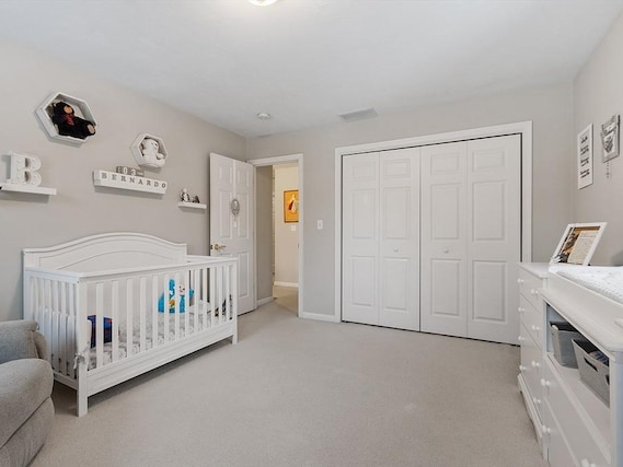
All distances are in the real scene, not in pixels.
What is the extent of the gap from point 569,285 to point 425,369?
4.80ft

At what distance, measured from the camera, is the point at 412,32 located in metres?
1.97

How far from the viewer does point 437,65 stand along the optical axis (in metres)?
2.37

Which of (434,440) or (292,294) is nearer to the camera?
(434,440)

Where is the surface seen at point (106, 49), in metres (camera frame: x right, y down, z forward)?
(-1.42, -1.28, 2.17)

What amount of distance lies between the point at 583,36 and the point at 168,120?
3.39 metres

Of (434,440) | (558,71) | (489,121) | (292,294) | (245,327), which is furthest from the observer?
(292,294)

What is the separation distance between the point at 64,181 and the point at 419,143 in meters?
3.14

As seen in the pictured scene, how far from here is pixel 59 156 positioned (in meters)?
2.32

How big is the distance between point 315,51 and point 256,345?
2480 millimetres

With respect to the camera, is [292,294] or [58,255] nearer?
[58,255]

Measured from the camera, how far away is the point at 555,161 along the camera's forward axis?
2674mm

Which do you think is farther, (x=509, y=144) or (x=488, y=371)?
(x=509, y=144)

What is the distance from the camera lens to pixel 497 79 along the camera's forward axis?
2.58 meters

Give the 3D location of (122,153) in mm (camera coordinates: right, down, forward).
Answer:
(-1652, -698, 2732)

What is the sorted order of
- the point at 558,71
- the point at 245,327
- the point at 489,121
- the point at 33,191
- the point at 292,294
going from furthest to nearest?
the point at 292,294
the point at 245,327
the point at 489,121
the point at 558,71
the point at 33,191

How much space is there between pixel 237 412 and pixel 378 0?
96.1 inches

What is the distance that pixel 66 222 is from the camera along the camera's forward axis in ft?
7.71

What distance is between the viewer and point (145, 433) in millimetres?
1606

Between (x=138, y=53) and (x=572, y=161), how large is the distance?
3512 millimetres

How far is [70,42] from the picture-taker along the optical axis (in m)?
2.09

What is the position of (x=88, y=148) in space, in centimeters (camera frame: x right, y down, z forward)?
(-178, -68, 250)

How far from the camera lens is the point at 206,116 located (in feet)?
11.3
